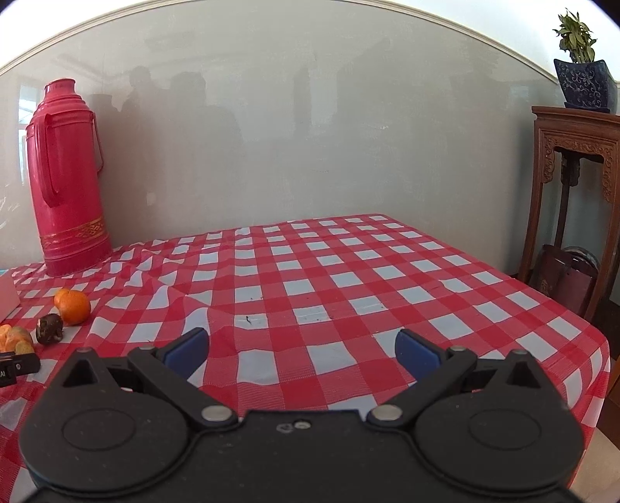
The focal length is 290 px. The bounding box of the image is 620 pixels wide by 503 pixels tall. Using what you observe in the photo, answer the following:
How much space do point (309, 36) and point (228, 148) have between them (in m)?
0.313

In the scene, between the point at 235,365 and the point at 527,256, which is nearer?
the point at 235,365

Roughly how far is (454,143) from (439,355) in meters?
0.740

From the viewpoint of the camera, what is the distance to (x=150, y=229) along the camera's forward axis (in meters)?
0.550

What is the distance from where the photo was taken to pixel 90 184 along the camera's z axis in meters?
0.400

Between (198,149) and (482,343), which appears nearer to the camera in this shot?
(482,343)

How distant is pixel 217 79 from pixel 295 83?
0.162 m

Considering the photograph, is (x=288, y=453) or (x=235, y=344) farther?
(x=235, y=344)

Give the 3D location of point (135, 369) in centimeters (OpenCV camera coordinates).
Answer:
(-5.1, 3.2, 7.2)

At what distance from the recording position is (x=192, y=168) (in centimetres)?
53.4

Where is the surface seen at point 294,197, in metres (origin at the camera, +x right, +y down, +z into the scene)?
(-0.019, -0.137, 0.602)

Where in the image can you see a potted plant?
[581, 77]

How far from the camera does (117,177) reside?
0.497m

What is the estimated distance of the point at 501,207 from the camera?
2.455ft

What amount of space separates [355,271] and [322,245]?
109 millimetres

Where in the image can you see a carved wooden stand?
(573, 163)

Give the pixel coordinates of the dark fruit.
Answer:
[49, 329]

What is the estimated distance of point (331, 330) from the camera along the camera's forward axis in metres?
0.242

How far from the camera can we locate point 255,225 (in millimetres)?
602

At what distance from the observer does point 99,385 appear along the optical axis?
0.057 m
